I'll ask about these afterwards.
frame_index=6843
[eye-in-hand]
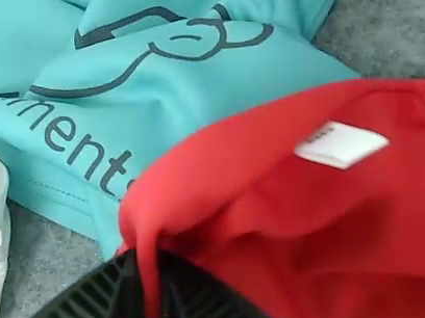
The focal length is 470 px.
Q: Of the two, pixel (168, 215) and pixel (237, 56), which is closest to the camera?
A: pixel (168, 215)
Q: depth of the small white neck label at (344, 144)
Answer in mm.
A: 152 millimeters
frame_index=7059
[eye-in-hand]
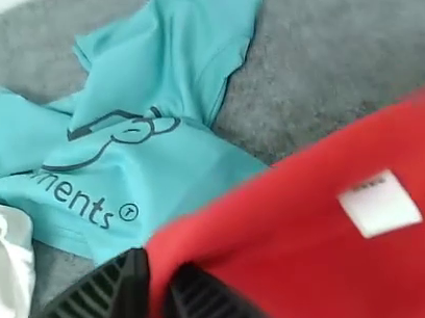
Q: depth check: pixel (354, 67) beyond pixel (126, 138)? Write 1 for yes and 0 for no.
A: 1
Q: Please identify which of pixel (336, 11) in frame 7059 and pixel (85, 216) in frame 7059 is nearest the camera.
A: pixel (85, 216) in frame 7059
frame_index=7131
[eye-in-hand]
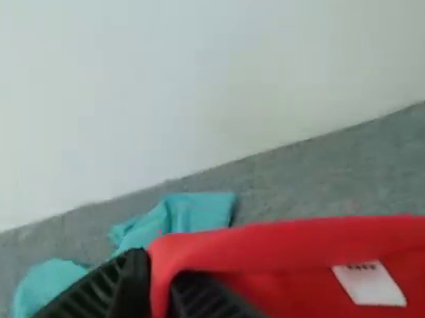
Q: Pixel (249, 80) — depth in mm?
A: 508 millimeters
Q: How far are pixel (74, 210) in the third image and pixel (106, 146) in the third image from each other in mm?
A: 101 millimeters
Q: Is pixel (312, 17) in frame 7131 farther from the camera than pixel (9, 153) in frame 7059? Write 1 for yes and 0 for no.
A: 1
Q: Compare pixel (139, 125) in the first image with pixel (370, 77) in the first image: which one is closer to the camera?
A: pixel (139, 125) in the first image
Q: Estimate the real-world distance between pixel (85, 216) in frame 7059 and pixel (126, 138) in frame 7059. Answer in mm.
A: 54 millimeters
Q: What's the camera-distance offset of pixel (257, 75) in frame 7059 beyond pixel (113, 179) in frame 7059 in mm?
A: 63 millimeters
